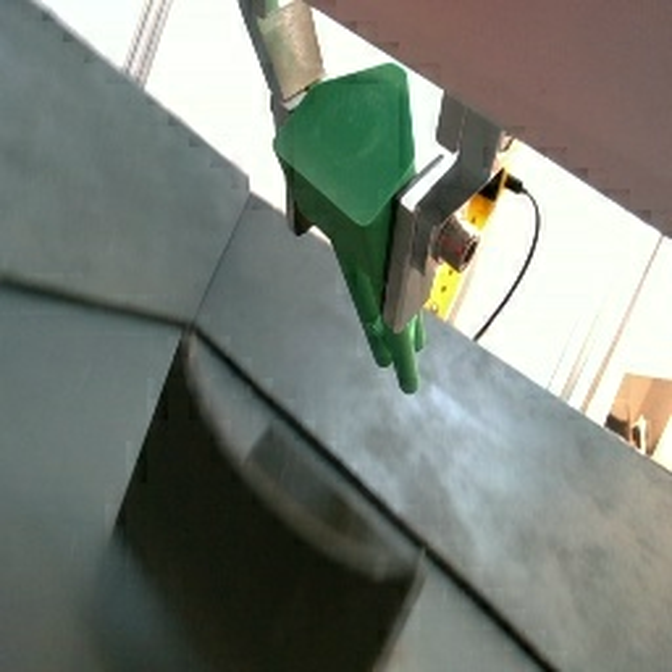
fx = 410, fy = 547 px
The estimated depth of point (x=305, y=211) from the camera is 0.133 metres.
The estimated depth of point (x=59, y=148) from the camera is 0.356 metres.
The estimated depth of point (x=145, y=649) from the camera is 0.149 metres.
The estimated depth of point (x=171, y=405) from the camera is 0.178 metres.
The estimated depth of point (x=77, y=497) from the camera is 0.188 metres.
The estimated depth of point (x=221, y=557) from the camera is 0.161 metres.
